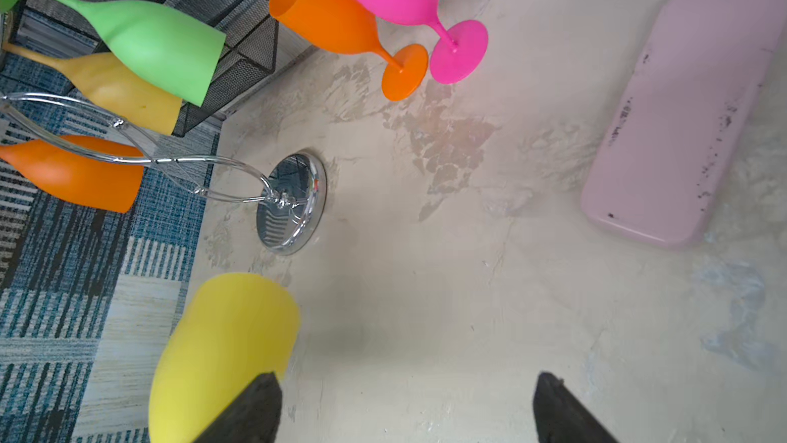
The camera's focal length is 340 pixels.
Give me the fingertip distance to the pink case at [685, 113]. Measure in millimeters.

245 mm

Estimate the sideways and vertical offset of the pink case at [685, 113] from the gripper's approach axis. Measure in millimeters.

right by 181 mm, up by 37 mm

